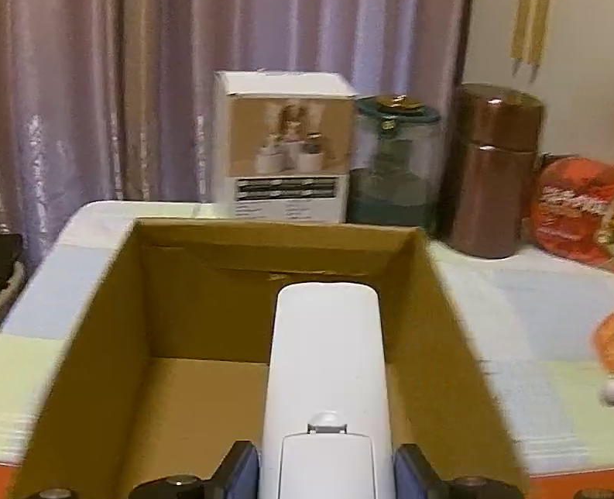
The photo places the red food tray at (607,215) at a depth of sixty-five centimetres.
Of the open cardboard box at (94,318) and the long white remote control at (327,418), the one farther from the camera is the open cardboard box.
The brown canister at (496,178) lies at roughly sixty-three centimetres from the camera.
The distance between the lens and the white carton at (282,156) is fifty-nine centimetres.
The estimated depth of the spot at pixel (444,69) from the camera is one hundred forty-seven centimetres.
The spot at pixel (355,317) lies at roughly nineteen centimetres from the camera.
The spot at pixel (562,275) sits sixty-four centimetres from the camera.
